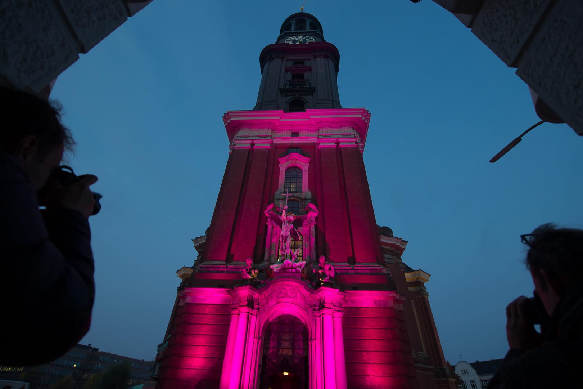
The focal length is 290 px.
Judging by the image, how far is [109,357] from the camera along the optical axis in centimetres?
6794

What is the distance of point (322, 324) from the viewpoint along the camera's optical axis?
10266 mm

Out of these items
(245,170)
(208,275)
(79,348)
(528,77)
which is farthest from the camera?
(79,348)

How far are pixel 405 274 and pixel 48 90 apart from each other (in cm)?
2397

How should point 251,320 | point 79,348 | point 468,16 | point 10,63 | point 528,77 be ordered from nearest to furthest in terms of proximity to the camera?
point 10,63 < point 528,77 < point 468,16 < point 251,320 < point 79,348

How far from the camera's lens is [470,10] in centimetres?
298

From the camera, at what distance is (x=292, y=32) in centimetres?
2973

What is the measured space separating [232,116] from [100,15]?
16.5m

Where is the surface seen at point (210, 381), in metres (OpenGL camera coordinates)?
(-2.73, -6.30, -9.96)

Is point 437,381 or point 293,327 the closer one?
point 293,327

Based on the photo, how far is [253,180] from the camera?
16359mm

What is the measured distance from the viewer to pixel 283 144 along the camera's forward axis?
59.6ft

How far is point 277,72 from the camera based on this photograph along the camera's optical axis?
23.6m

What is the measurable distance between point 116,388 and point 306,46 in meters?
52.4

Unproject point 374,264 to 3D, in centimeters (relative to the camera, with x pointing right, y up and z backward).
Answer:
(352, -296, -1247)

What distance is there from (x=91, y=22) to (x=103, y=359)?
8484 cm

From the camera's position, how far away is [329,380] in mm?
9273

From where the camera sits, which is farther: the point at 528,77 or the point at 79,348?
the point at 79,348

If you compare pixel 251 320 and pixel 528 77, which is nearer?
pixel 528 77

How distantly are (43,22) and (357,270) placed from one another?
12016mm

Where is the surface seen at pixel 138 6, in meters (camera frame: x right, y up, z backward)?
(-1.67, 2.05, -3.22)

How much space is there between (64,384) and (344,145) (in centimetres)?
5327

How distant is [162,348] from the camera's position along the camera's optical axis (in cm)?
1541
